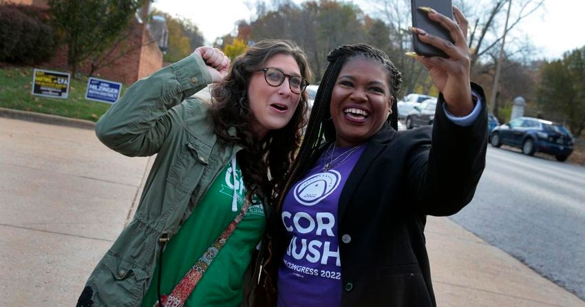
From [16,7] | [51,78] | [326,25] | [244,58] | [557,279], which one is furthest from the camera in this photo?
[326,25]

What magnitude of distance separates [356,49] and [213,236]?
99cm

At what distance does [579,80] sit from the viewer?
27.8 meters

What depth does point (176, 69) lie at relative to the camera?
6.92ft

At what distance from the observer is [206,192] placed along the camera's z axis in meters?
2.07

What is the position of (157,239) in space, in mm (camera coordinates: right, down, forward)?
(-514, 328, 1997)

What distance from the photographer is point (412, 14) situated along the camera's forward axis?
57.8 inches

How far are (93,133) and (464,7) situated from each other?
138 feet

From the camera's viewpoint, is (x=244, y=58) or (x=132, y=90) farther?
(x=244, y=58)

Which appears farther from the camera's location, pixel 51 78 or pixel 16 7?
pixel 16 7

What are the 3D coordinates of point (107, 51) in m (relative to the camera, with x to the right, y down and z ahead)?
(-7.25, -3.97, 20.55)

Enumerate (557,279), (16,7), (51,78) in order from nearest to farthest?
(557,279) < (51,78) < (16,7)

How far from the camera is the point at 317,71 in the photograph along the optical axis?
4.47 meters

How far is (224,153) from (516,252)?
5208 mm

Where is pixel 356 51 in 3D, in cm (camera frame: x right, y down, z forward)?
(28, -44, 225)

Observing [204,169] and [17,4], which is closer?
[204,169]

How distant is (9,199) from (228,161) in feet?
12.1

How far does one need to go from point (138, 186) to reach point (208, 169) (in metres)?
4.75

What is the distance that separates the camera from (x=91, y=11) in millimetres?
15469

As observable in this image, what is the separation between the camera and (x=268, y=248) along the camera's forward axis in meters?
2.23

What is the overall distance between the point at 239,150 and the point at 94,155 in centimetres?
628

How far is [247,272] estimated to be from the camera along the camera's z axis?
89.8 inches

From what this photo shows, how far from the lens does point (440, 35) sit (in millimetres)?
1438
